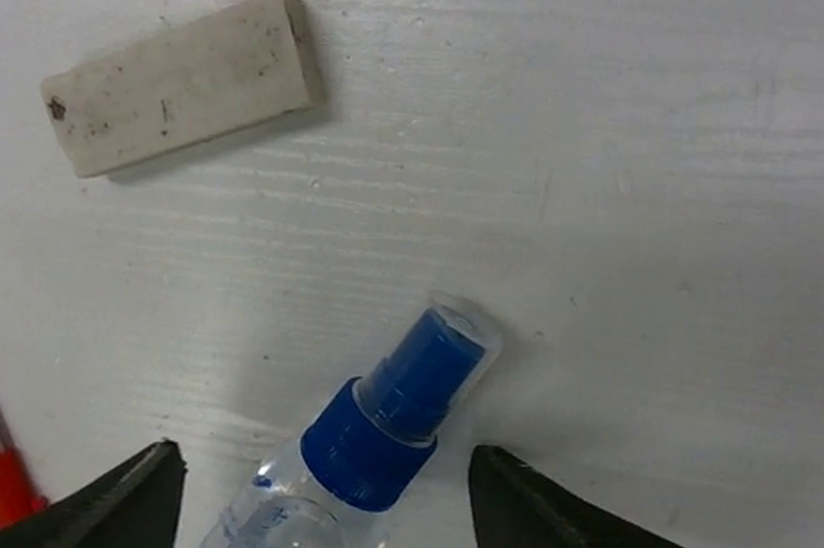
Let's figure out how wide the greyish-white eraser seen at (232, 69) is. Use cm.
~2.0 centimetres
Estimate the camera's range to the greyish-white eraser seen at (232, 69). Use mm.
~127 millimetres
